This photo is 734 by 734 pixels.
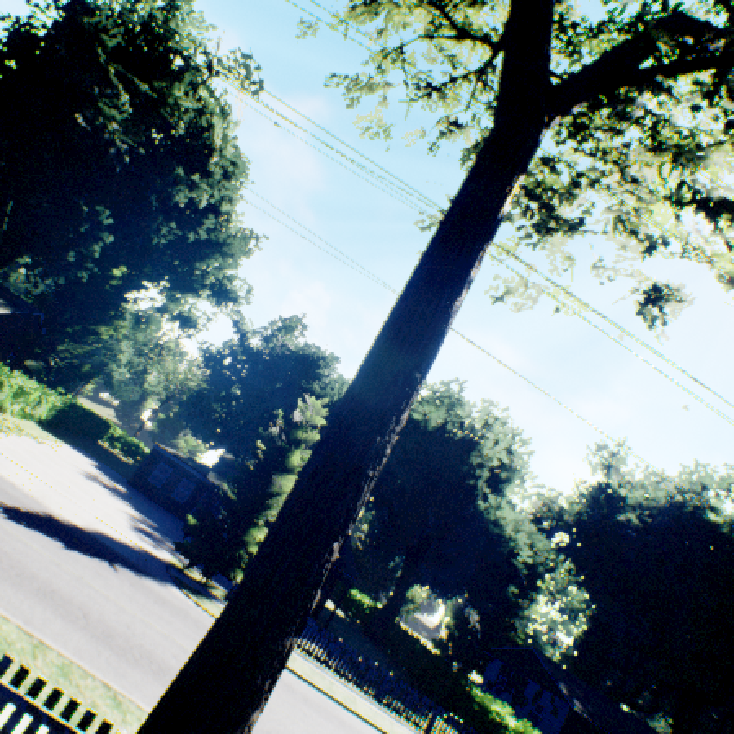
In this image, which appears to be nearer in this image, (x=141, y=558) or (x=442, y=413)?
(x=141, y=558)

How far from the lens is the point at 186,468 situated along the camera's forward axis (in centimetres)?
3690

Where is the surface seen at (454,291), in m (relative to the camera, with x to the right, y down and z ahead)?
(0.70, -0.64, 4.49)

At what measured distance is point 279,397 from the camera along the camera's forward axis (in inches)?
2314

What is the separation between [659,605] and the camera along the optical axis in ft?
195

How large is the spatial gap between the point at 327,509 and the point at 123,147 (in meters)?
40.0

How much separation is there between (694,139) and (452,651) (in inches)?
2672

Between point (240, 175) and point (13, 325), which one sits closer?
point (13, 325)

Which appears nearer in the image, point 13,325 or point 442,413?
point 13,325

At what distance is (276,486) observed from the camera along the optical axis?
874 inches

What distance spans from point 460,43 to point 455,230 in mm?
11073

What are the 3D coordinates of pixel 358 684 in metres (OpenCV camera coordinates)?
(-0.48, 12.73, 21.23)

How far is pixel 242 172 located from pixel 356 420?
43549 mm

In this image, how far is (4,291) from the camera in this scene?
119ft

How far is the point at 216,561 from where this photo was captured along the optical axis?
2022 centimetres

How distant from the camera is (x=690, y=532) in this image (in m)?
61.5

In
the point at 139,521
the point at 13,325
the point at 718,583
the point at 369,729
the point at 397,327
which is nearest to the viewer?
the point at 397,327

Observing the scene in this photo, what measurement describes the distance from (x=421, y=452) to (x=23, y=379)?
2800cm

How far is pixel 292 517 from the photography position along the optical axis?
374cm

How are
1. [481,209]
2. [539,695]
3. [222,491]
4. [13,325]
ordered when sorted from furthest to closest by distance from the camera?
[539,695]
[13,325]
[222,491]
[481,209]

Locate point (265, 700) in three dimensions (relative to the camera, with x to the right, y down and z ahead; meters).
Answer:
(-0.69, 2.19, 3.40)

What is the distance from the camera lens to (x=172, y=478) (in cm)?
3650

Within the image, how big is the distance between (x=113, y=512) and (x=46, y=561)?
11700 millimetres
